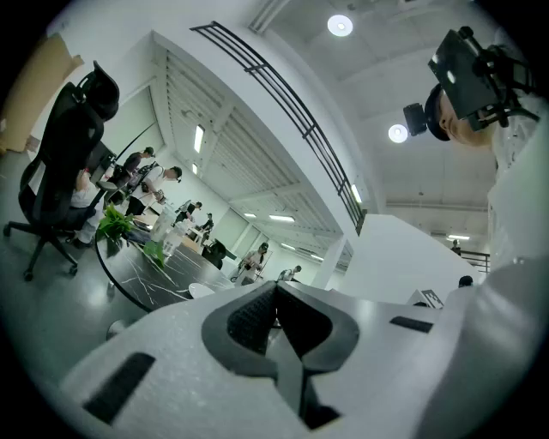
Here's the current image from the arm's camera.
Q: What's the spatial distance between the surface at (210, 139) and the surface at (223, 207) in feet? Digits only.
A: 11.3
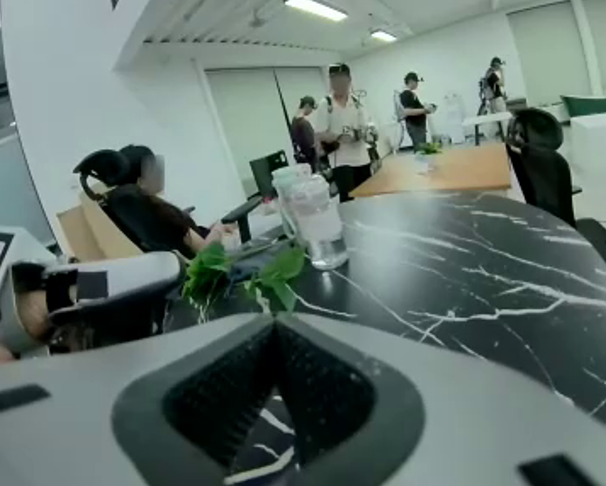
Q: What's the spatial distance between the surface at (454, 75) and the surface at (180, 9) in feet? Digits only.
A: 16.2
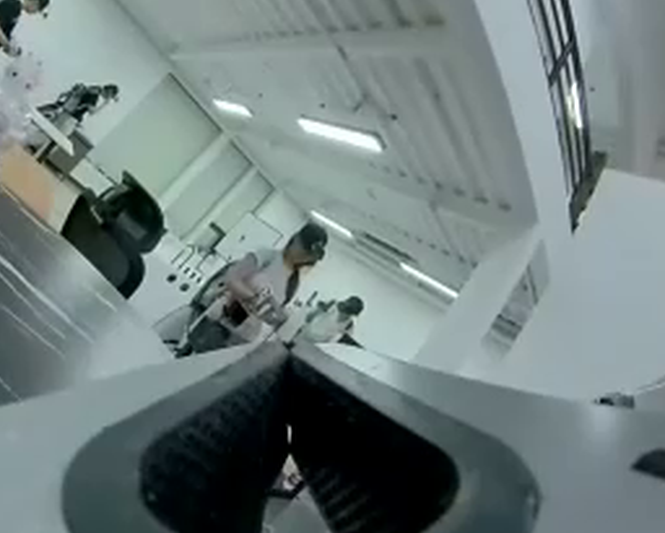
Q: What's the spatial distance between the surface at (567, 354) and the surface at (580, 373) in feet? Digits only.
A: 0.6
